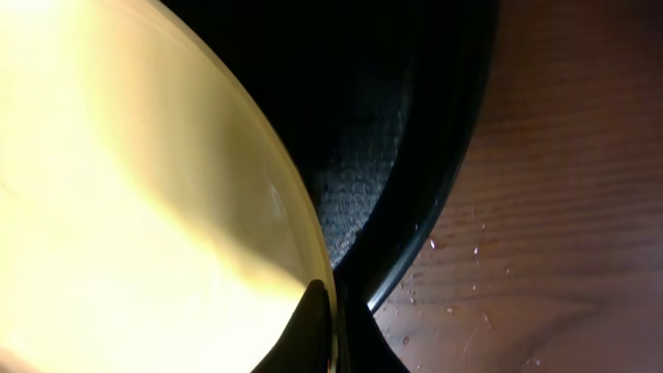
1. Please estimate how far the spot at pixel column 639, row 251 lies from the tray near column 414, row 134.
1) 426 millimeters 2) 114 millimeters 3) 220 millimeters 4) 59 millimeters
2
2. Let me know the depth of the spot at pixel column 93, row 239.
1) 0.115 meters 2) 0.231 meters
1
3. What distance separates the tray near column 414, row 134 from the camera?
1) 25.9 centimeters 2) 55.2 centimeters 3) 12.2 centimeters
3
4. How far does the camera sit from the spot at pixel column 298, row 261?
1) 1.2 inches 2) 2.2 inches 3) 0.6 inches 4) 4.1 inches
4
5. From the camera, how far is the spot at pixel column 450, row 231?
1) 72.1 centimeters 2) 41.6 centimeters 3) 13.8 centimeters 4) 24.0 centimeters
3
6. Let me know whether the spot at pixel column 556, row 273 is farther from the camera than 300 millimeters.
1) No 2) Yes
1
